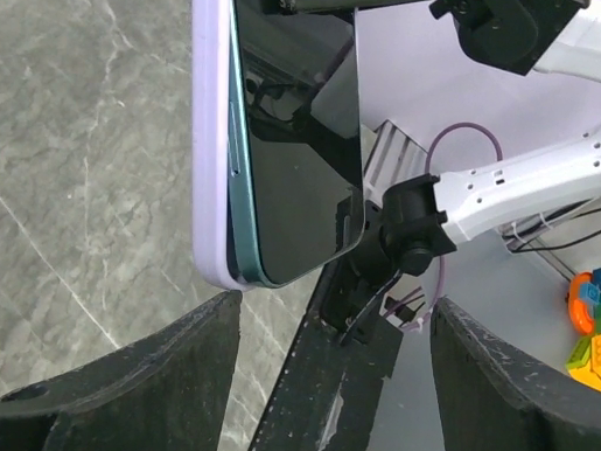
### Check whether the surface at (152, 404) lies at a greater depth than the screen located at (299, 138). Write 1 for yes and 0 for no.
0

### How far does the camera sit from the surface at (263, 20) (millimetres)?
~135 millimetres.

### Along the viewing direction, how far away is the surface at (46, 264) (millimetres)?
~436 millimetres.

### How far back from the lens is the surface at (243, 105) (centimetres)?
~12.9 centimetres.

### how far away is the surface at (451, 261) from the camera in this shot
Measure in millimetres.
~728 millimetres.

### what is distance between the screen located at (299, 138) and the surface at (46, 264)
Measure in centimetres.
~35.7 centimetres.

